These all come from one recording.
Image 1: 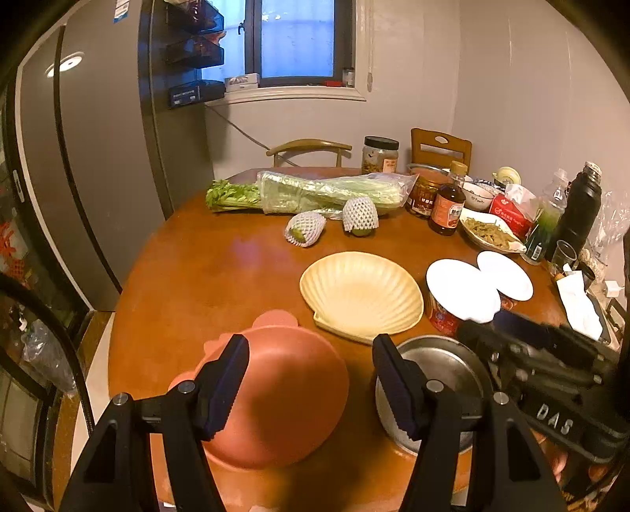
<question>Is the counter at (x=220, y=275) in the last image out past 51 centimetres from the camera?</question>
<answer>nope</answer>
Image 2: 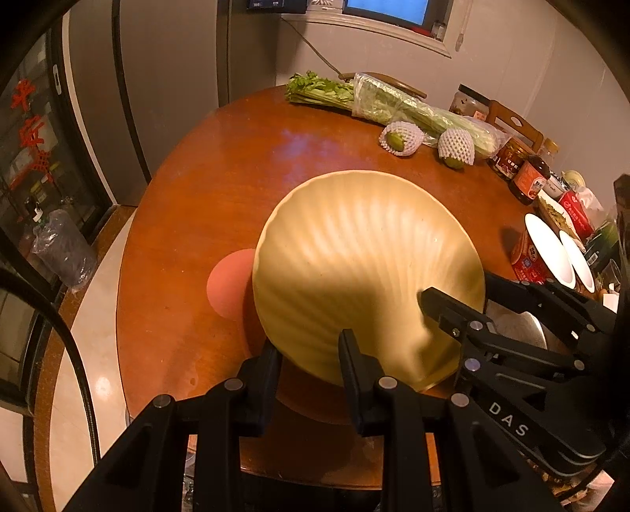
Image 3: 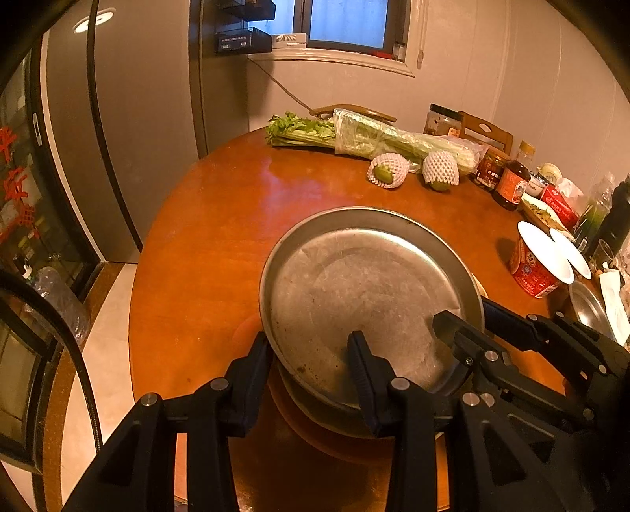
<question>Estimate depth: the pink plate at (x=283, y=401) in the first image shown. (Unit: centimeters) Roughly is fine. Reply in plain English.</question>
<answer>From the lens, the pink plate at (x=283, y=401) in the first image shown is about 20 centimetres away.</answer>
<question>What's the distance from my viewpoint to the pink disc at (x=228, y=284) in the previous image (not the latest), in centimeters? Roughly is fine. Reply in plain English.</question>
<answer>Along the camera's viewing axis, the pink disc at (x=228, y=284) in the previous image (not the latest) is 17 centimetres out.</answer>
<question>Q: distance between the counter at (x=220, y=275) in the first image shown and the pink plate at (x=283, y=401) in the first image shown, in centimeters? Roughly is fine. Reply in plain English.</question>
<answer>The real-world distance between the counter at (x=220, y=275) in the first image shown and the pink plate at (x=283, y=401) in the first image shown is approximately 21 centimetres.</answer>
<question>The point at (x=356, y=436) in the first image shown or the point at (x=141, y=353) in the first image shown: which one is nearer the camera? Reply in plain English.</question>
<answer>Between the point at (x=356, y=436) in the first image shown and the point at (x=141, y=353) in the first image shown, the one that comes first in depth is the point at (x=356, y=436) in the first image shown.</answer>
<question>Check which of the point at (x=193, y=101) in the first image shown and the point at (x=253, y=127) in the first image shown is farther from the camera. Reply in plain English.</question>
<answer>Seen from the camera, of the point at (x=193, y=101) in the first image shown and the point at (x=253, y=127) in the first image shown the further one is the point at (x=253, y=127) in the first image shown.</answer>
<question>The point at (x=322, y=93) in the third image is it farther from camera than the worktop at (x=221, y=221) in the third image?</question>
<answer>yep</answer>
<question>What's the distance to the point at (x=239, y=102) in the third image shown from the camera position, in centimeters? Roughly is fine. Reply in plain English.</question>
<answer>Looking through the camera, the point at (x=239, y=102) in the third image shown is about 97 centimetres away.</answer>
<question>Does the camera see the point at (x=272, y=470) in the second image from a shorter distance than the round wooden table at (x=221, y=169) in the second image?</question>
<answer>yep</answer>
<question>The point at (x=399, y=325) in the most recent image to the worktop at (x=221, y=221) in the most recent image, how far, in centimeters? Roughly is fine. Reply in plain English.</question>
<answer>A straight line from the point at (x=399, y=325) in the most recent image to the worktop at (x=221, y=221) in the most recent image would be 21 centimetres long.</answer>
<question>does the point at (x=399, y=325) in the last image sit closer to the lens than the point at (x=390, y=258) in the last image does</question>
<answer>yep</answer>
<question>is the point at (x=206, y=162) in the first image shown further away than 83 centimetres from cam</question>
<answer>yep</answer>
